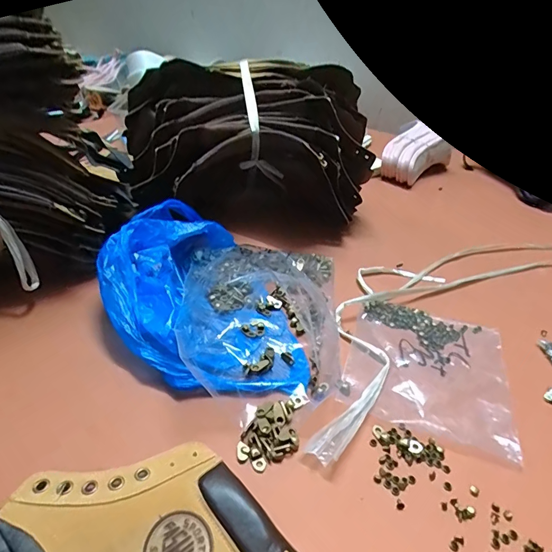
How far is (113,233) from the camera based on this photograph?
407mm

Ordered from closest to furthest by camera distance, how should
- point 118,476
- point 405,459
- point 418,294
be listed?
1. point 118,476
2. point 405,459
3. point 418,294

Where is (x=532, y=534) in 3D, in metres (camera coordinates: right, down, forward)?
(0.166, 0.167, 0.263)

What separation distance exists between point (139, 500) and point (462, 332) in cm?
33.3

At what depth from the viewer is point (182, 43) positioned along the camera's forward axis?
1.034 m

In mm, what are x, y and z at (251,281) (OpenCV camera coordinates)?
(-27, 6, 456)

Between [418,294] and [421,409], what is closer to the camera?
[421,409]

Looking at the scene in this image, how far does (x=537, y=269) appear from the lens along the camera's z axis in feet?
1.701

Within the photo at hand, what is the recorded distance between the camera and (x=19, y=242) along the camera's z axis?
0.391 m

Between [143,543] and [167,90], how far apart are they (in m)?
0.470

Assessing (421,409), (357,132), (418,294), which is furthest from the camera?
(357,132)

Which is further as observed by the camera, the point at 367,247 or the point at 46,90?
the point at 367,247

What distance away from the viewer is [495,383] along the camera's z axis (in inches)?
14.34

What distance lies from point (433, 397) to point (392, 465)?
7.9 cm

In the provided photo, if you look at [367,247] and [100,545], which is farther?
[367,247]

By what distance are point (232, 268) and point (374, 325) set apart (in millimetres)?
170

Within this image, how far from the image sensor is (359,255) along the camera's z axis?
0.532 meters

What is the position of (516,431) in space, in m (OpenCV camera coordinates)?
(0.192, 0.124, 0.324)

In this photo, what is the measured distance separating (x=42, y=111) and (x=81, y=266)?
161 millimetres

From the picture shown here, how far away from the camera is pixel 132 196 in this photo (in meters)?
0.518

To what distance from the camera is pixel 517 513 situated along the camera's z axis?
273 mm

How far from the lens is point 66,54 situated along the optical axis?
0.366m

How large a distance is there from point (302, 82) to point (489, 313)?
36.6 cm
